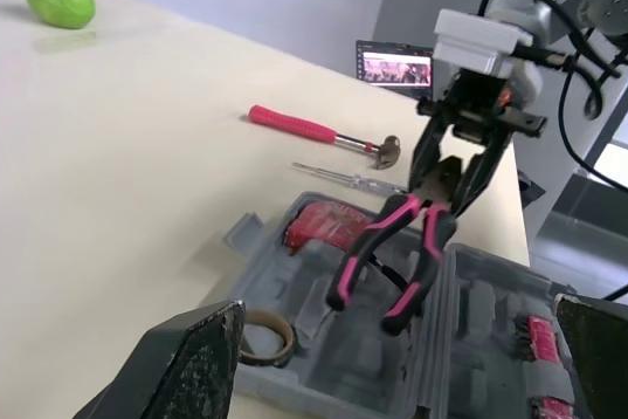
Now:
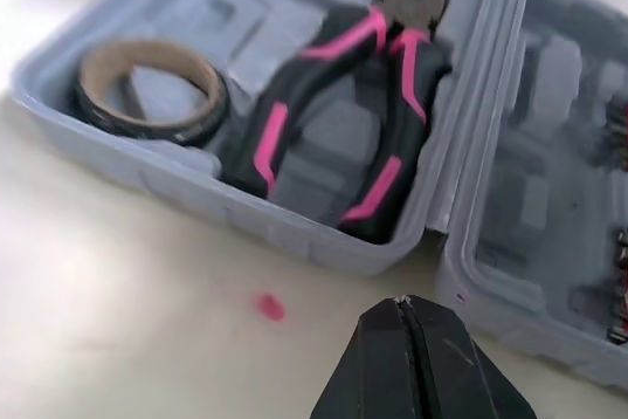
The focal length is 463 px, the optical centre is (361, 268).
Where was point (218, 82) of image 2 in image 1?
[291, 330]
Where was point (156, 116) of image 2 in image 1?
[259, 352]
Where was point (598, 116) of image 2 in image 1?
[510, 327]
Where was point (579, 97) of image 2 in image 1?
[496, 317]
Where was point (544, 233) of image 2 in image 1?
[486, 404]
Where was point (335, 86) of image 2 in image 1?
[352, 325]
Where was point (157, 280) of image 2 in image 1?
out of view
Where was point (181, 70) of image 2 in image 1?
[269, 324]
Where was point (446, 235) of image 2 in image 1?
[429, 409]
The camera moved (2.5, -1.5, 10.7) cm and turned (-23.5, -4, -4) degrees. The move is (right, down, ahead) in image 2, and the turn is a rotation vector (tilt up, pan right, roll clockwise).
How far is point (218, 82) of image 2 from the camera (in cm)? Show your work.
In image 1: (291, 330)
Lens distortion: small
Corrected for the turn = (291, 330) rotated by (23.5, 4, 4) degrees = (325, 133)
Disparity in x = 325 − 218 = 107 px
Pixels from centre = 325 − 361 = -36 px
Depth = (focal length × move right − pixels from centre × move ahead) / disparity = (463 × 2.5 − (-36) × 10.7) / 107 = (1157.5 − (-385.2)) / 107 = 1542.7 / 107 = 14.4 cm
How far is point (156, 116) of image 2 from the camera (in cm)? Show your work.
In image 1: (259, 352)
Lens distortion: small
Corrected for the turn = (259, 352) rotated by (23.5, 4, 4) degrees = (293, 153)
Disparity in x = 293 − 156 = 137 px
Pixels from centre = 293 − 361 = -68 px
Depth = (focal length × move right − pixels from centre × move ahead) / disparity = (463 × 2.5 − (-68) × 10.7) / 137 = (1157.5 − (-727.6)) / 137 = 1885.1 / 137 = 13.8 cm
